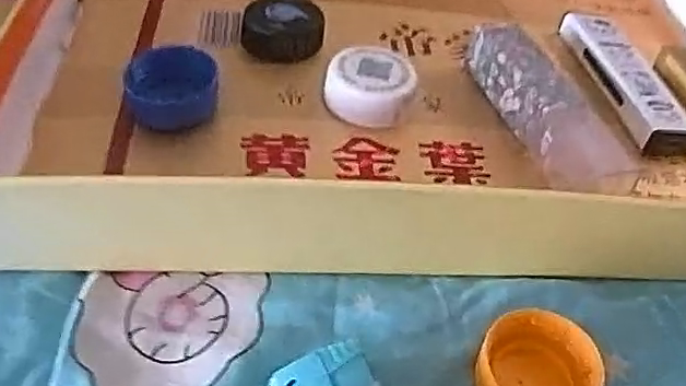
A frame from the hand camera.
Moving the blue cap at (172,81) over to the black cap at (281,26) requires a horizontal shift in the frame to the right.
Measured against the blue cap at (172,81), the white cap at (371,81) falls to the right in the image.
